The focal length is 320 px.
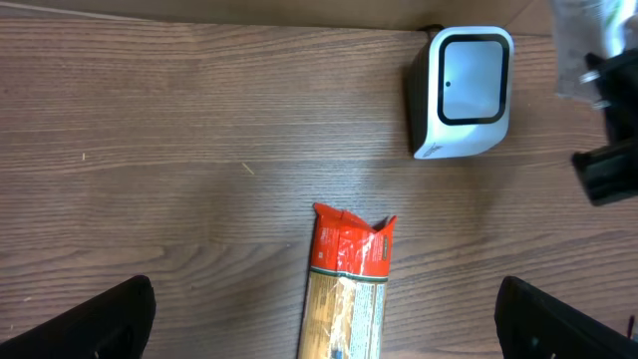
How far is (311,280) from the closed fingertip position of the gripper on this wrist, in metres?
0.251

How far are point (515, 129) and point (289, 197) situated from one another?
293 millimetres

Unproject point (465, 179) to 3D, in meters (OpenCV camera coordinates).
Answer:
(0.173, -0.002, 0.385)

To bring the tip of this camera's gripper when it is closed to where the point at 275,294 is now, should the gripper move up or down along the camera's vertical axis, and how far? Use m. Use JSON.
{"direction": "down", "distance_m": 0.087}

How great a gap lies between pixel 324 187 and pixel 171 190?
16.6 cm

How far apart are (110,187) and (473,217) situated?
1.336 ft

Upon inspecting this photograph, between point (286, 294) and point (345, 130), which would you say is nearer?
point (286, 294)

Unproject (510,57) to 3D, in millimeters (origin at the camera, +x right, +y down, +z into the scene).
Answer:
(190, -124, 319)

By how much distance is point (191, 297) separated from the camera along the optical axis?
33.7cm

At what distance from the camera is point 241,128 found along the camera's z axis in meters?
0.365

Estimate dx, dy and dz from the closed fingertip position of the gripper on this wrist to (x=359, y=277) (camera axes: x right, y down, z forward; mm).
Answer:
(39, 60, 219)

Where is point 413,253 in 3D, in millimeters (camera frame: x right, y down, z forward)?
(106, 82, 367)

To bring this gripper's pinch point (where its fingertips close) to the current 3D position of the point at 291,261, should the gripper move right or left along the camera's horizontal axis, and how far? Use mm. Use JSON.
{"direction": "left", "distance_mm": 30}

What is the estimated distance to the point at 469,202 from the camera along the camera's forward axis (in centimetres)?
38.2

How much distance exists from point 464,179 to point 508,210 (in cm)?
6.7

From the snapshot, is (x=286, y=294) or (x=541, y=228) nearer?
(x=286, y=294)

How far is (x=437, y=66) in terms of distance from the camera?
0.312 metres

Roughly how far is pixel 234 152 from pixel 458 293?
299mm

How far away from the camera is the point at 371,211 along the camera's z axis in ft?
1.207

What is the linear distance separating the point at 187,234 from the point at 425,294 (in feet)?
0.883

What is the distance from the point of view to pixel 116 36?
36.4 cm

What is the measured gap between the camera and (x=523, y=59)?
41.5 cm

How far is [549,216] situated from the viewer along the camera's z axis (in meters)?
0.390

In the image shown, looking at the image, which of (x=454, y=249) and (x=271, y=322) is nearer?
(x=271, y=322)

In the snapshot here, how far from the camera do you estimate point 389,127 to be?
38.3cm
